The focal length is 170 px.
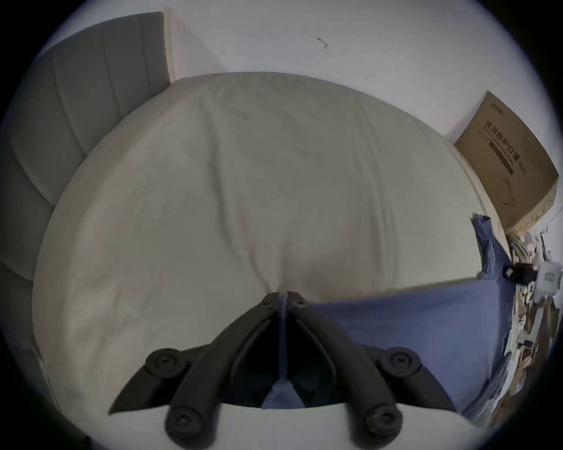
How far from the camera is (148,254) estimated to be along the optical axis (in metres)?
0.115

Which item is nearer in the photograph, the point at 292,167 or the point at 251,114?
the point at 292,167

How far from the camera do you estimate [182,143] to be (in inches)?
7.43

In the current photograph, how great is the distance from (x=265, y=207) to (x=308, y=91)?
1.378ft

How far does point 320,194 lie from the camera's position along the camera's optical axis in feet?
0.557

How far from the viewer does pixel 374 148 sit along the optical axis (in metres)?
0.244

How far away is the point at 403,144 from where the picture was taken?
0.291m

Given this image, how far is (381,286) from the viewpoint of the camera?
130 millimetres

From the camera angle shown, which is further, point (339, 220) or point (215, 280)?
point (339, 220)

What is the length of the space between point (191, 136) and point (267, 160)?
0.129 meters

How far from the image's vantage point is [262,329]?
2.76 inches

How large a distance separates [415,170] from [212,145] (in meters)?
0.354

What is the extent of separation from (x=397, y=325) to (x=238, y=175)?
230 millimetres

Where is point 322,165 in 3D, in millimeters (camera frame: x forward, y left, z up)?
(194, -50, 75)

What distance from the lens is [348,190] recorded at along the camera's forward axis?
18.0cm

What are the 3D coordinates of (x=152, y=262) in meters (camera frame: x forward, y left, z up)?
(0.113, 0.110, -0.031)

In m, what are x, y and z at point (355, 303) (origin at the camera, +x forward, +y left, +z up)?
(0.125, -0.064, -0.067)

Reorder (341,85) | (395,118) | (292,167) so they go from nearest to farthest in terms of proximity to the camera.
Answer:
(292,167) → (395,118) → (341,85)

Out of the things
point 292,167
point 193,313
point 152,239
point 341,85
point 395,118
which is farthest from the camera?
point 341,85

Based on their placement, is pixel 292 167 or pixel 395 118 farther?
pixel 395 118

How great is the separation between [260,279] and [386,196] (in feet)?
0.603

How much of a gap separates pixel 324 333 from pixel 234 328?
0.041 meters

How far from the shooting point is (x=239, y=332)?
63 mm
